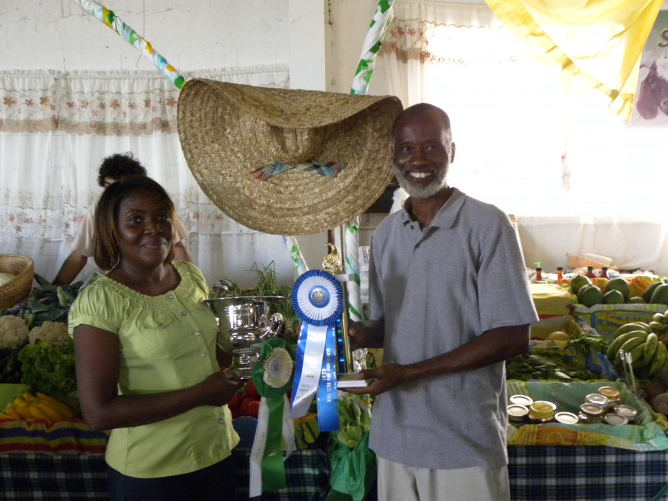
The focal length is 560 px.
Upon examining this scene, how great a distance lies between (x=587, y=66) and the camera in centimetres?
150

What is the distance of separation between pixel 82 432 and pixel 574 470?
172cm

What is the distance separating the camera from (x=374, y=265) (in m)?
1.49

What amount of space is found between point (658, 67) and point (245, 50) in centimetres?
332

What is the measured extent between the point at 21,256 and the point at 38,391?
1.60 m

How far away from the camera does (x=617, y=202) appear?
4.66 metres

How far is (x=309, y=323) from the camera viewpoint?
1412mm

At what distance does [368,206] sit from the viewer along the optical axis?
5.22 feet

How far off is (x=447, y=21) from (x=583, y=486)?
3.69m

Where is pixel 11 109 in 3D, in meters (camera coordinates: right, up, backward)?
(-2.54, 1.11, -4.35)

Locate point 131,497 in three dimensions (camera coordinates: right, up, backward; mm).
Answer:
(-476, -579, -1307)

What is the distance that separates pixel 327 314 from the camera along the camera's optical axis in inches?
54.2

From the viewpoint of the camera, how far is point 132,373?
4.28ft

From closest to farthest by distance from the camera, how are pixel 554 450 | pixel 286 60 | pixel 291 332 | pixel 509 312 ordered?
pixel 509 312 < pixel 554 450 < pixel 291 332 < pixel 286 60

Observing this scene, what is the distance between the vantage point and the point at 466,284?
1275 millimetres

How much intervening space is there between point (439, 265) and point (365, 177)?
408 mm

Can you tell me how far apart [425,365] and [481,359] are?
0.40 ft

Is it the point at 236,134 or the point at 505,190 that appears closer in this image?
the point at 236,134

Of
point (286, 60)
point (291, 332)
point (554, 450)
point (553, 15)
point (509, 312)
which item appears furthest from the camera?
point (286, 60)

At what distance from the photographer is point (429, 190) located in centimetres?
135

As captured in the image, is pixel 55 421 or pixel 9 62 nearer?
pixel 55 421

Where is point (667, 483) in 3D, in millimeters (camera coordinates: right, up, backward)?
(1128, -787, -1889)

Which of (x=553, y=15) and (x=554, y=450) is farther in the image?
(x=554, y=450)
